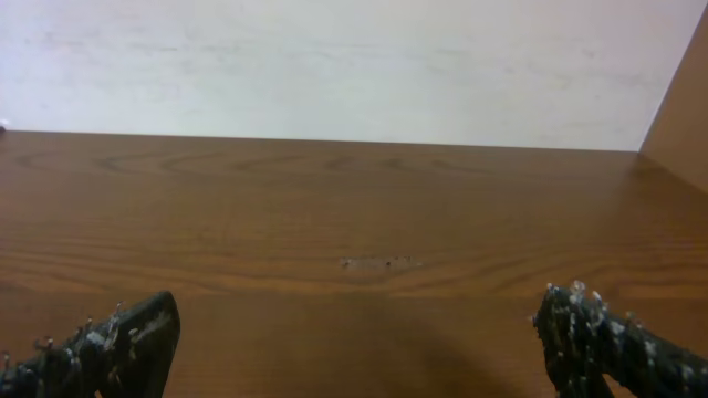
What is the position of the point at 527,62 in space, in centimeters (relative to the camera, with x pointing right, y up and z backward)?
(27.8, 21.2, -56.2)

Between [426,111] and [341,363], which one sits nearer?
[341,363]

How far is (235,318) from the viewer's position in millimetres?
294

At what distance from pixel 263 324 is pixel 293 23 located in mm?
426

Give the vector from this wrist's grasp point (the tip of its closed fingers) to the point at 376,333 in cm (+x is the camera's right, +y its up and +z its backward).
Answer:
(2.1, -7.5, -19.5)

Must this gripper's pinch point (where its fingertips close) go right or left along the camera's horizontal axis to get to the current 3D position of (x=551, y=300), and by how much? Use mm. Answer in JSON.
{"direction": "right", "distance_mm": 51}

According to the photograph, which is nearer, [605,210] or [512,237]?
[512,237]

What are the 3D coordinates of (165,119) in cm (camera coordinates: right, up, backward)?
(-30.5, 12.7, -58.7)

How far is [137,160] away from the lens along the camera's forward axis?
519 mm

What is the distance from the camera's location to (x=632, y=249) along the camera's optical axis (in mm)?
399

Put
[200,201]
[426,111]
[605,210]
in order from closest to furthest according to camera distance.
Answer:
[200,201] → [605,210] → [426,111]

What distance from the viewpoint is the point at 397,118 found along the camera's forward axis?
601 mm

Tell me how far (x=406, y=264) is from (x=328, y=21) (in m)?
0.37

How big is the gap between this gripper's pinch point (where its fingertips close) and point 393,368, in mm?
195

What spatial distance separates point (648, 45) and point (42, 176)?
0.90 metres

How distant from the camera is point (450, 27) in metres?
0.53

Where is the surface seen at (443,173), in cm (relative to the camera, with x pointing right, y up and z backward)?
(13.7, 3.6, -53.3)

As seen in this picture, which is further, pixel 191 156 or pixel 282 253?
pixel 191 156

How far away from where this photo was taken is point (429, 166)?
0.55m

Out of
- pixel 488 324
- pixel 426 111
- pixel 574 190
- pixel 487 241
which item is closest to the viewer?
pixel 488 324

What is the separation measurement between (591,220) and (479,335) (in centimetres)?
26.2

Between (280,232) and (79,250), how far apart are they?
0.20 meters

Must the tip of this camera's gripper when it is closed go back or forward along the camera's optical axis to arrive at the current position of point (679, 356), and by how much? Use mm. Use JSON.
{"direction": "back", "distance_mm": 35}

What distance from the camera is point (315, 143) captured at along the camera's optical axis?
1.970 feet

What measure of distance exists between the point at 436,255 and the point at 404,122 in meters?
0.30

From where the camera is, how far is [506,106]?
0.60 meters

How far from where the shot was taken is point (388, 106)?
23.22 inches
